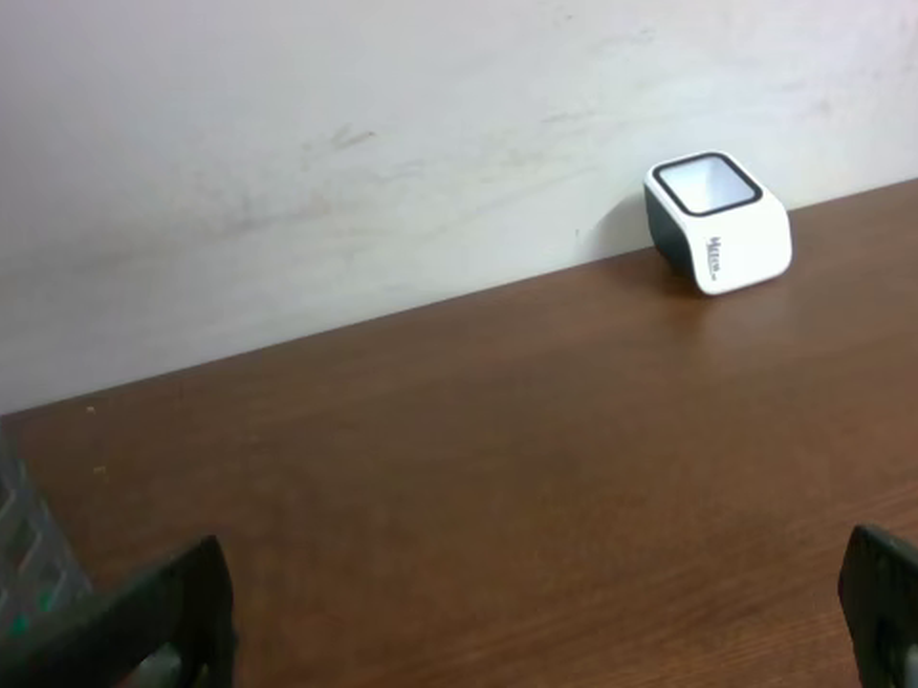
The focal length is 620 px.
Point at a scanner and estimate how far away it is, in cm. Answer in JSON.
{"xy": [720, 222], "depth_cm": 50.5}
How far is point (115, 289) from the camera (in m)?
0.577
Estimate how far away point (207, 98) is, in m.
0.520
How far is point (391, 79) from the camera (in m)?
0.538
